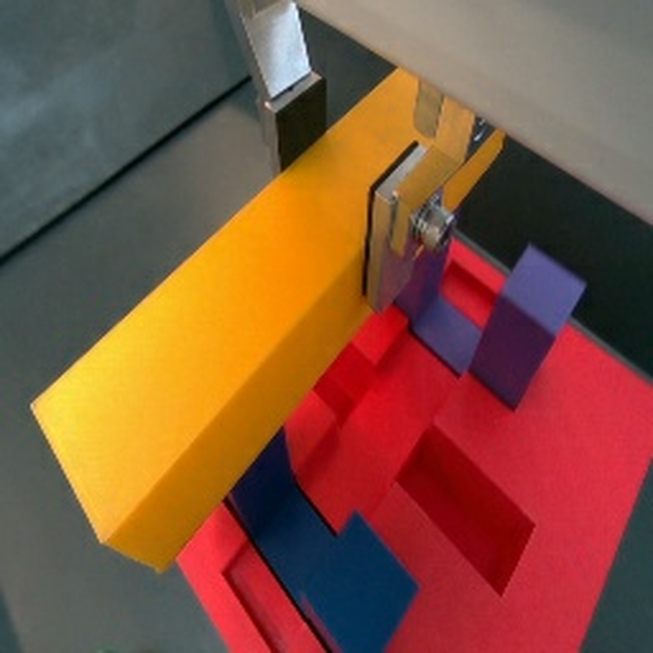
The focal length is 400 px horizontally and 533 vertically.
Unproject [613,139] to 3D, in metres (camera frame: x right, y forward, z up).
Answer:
(0.038, 0.051, 0.018)

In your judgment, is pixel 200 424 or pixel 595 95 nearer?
pixel 595 95

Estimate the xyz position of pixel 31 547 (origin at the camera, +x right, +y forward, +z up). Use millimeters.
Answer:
(-184, 253, -106)

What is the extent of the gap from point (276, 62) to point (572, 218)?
9.59 inches

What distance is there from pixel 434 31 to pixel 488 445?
18.8 cm

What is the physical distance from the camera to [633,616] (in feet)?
0.740

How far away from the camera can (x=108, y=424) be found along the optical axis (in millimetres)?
96

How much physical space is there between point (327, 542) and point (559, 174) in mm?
235

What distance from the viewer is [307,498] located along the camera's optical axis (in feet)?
0.732

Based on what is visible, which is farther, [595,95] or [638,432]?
[638,432]

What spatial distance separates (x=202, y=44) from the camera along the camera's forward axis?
43.9cm

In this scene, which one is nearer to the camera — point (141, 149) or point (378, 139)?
point (378, 139)

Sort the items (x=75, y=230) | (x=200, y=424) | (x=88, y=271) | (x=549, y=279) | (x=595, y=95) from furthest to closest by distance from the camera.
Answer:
(x=75, y=230) → (x=88, y=271) → (x=549, y=279) → (x=200, y=424) → (x=595, y=95)

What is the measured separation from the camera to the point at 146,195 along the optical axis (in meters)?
0.394

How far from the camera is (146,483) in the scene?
90 millimetres

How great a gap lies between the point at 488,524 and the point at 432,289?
110 millimetres

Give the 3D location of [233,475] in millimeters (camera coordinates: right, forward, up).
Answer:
(-26, 119, -34)

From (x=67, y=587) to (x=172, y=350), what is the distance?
21.4 centimetres

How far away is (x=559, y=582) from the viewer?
18.5 centimetres

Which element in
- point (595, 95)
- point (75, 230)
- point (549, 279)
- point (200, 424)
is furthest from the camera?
point (75, 230)

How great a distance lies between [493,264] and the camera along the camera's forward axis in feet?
1.100

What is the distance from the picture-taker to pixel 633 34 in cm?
4.6

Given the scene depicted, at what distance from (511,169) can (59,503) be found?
0.363 metres
